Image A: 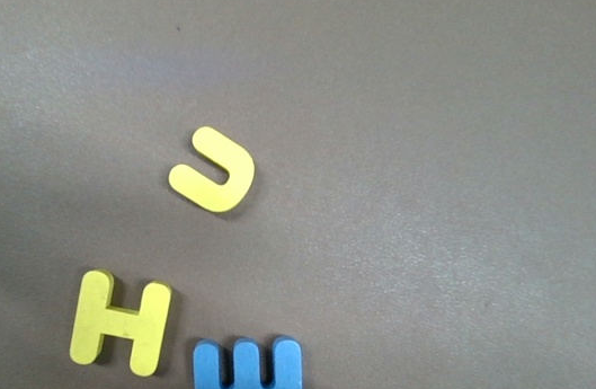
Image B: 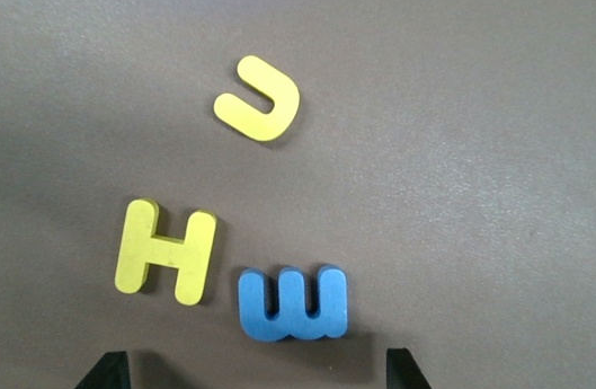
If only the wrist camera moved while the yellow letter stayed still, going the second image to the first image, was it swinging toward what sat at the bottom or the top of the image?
the top
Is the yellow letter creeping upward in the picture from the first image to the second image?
yes
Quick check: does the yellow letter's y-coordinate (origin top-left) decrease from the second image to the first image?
no
